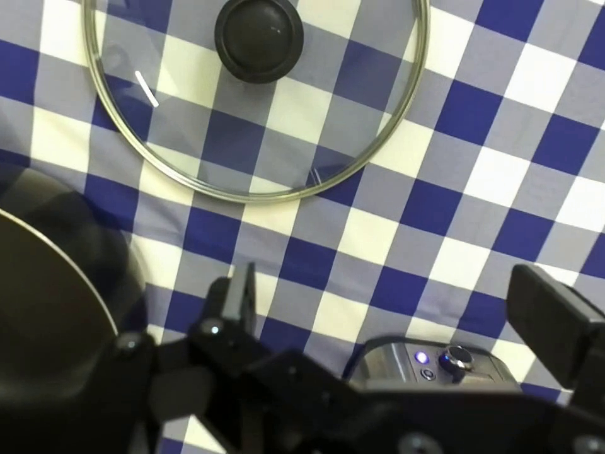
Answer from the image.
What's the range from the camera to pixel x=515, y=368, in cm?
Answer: 45.3 centimeters
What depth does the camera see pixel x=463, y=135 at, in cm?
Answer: 37.5 centimeters
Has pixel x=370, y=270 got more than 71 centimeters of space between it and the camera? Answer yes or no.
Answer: No
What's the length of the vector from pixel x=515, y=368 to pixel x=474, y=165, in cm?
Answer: 21.1 centimeters
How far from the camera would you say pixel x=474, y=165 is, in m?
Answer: 0.384 meters
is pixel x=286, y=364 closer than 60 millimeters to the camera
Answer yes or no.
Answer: No
